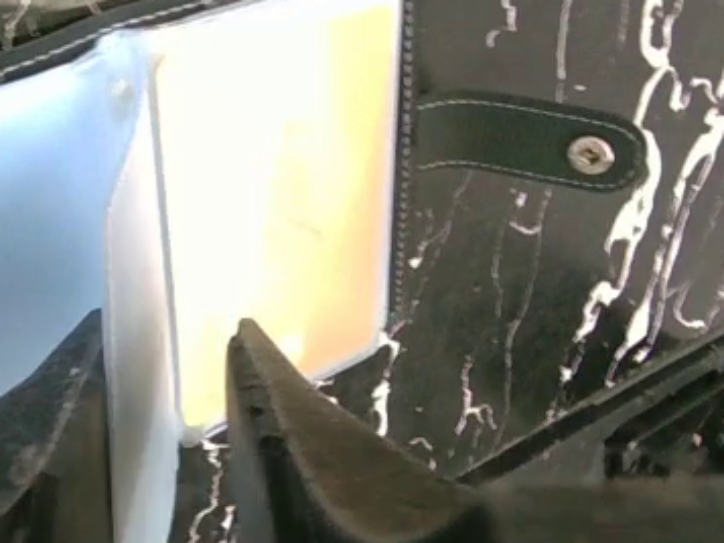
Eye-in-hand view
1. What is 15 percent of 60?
It is 9
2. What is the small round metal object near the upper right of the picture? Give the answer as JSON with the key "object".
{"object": "snap button"}
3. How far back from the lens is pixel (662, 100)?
about 30.6 cm
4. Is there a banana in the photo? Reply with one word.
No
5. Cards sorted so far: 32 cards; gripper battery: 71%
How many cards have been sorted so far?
32 cards
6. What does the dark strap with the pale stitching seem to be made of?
It seems to be made of leather or imitation leather.
